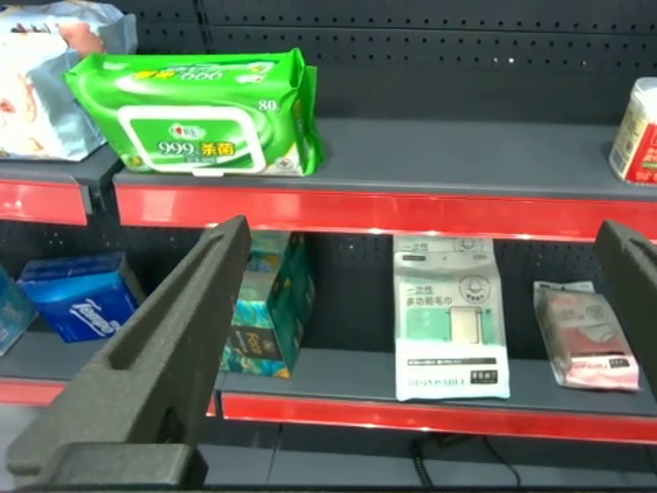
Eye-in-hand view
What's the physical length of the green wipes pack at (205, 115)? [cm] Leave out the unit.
18.5
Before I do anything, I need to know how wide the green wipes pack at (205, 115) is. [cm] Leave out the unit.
10.4
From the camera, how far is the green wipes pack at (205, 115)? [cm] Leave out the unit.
37.0
